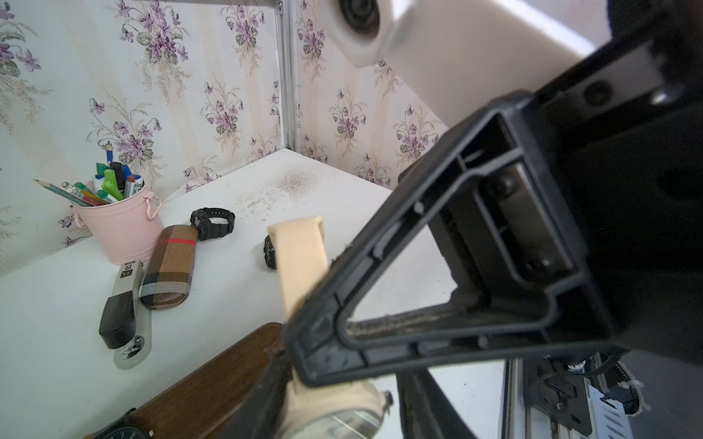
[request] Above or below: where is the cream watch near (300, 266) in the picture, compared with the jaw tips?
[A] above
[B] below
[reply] [A] above
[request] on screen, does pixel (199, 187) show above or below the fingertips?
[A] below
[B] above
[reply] [B] above
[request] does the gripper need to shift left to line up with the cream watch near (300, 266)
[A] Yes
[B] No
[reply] [A] Yes
